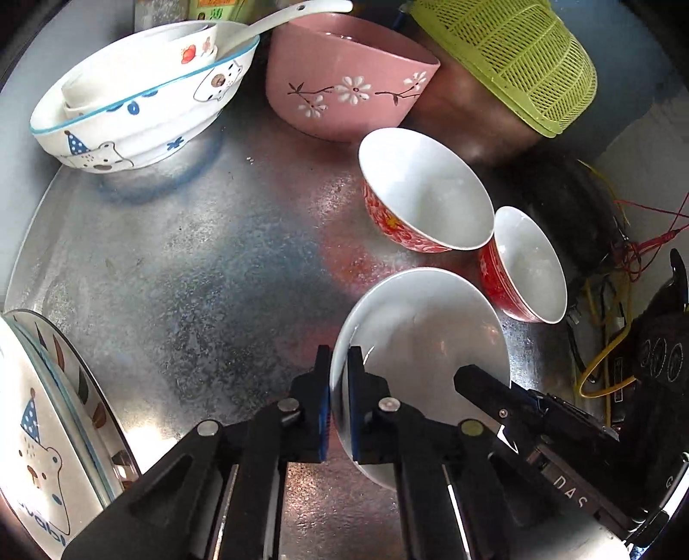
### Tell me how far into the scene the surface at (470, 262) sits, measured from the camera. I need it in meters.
0.210 m.

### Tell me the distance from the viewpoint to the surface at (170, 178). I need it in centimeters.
15.7 cm.

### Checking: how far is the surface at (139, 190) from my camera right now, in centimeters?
14.5 cm.

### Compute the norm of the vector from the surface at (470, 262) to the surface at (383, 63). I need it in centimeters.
17.3 cm.

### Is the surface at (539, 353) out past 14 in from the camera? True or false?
False.

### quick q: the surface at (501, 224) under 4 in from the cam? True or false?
False.

